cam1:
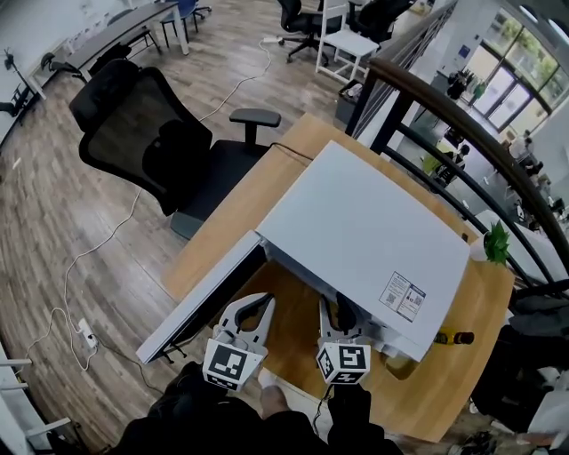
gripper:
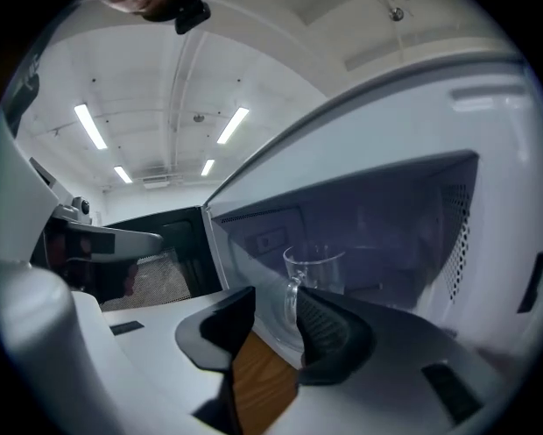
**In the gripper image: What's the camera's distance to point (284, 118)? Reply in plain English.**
Roughly 406 cm from the viewpoint.

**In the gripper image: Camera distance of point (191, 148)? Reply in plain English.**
It's 448 cm away.

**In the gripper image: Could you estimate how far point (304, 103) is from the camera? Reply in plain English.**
Estimated at 337 cm.

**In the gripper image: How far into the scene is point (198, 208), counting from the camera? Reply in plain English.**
It's about 25 cm away.

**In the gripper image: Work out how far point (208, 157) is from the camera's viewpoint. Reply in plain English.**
Roughly 558 cm from the viewpoint.

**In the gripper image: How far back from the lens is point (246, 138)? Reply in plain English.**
491 cm or so.

